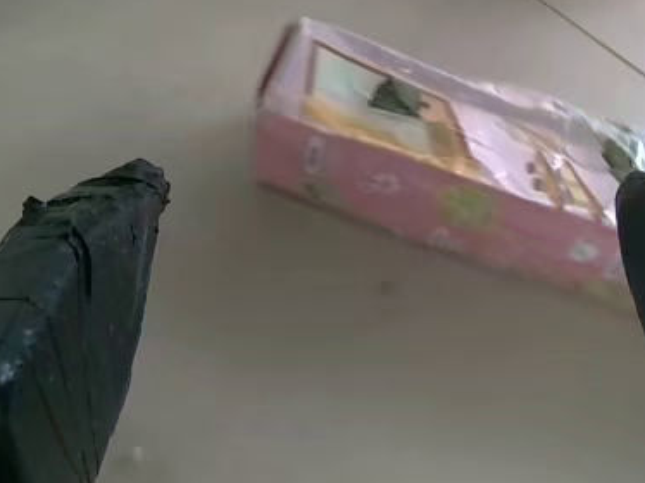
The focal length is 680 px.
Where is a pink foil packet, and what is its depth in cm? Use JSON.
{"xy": [500, 176], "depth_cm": 23.5}
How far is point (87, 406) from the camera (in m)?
0.073
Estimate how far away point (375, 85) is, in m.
0.255
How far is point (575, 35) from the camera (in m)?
0.370
